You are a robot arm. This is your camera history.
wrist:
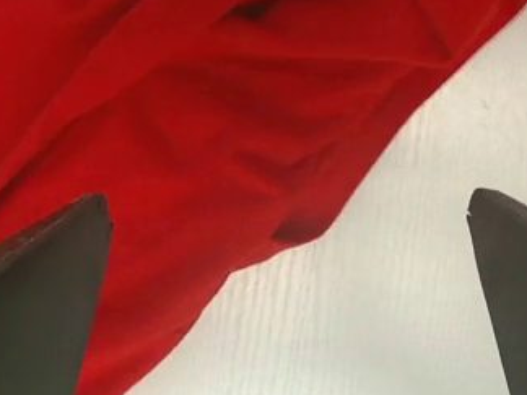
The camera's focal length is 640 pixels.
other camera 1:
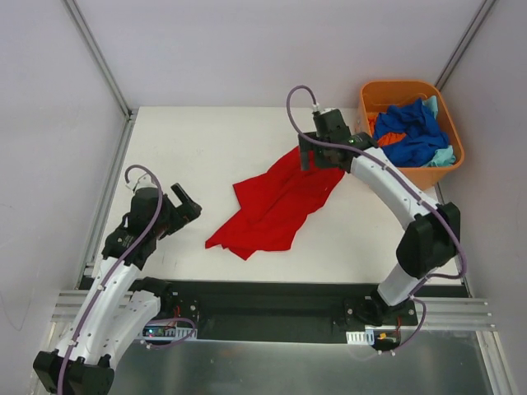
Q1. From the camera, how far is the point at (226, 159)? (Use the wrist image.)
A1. ~0.301 meters

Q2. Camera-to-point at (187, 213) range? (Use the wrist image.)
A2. ~0.309 meters

